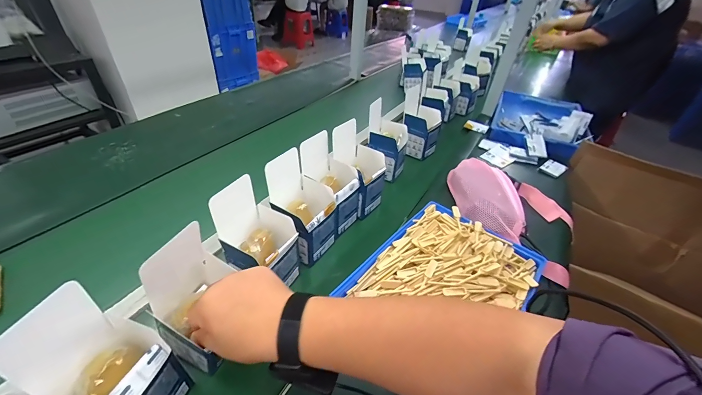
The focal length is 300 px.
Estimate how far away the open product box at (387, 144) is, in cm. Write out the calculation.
Opposite edges: (379, 98), (391, 181)
Physical size ≈ 21.6 cm
Size in pixels = √((391 - 379)² + (181 - 98)²) = 84 px
Distance from the camera = focal length · physical size / size in pixels = 300 · 21.6 / 84 = 77.1 cm
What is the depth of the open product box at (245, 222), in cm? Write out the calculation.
Opposite edges: (214, 194), (295, 279)
Physical size ≈ 18.1 cm
Size in pixels = √((295 - 214)² + (279 - 194)²) = 117 px
Distance from the camera = focal length · physical size / size in pixels = 300 · 18.1 / 117 = 46.4 cm
